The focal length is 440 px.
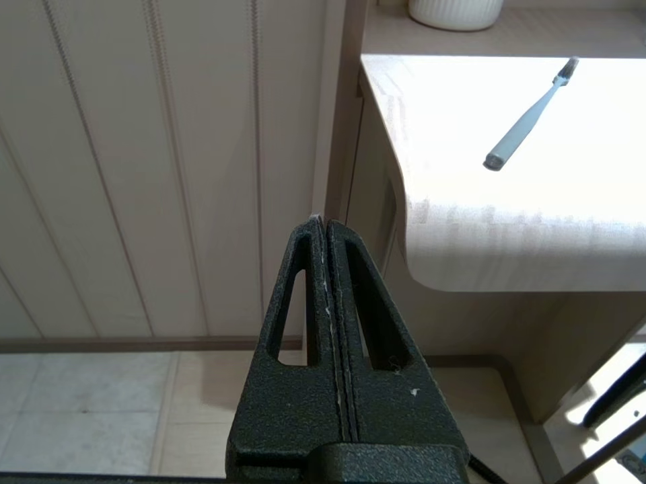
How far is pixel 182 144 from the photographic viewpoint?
0.627m

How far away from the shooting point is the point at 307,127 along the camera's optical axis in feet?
2.053

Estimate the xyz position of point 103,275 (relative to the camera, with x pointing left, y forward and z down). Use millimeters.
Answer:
(438, 837, 66)

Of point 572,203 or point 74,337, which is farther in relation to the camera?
point 74,337

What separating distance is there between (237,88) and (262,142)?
0.292 ft

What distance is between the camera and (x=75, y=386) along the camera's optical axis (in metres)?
0.955

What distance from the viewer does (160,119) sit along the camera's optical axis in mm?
594

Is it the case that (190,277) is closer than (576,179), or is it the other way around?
(576,179)

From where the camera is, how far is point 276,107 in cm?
59.2

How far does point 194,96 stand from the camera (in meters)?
0.572

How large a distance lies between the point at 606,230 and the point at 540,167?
0.059 meters

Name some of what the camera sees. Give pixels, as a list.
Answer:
- toothbrush (527, 117)

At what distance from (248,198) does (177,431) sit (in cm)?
54.8

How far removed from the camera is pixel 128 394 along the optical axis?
0.949 metres

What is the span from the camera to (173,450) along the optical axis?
0.877 metres

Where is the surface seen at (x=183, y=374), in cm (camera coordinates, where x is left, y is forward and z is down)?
(32.4, 98.5, 30.7)

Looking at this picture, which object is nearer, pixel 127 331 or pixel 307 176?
pixel 307 176

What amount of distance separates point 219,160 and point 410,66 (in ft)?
1.117
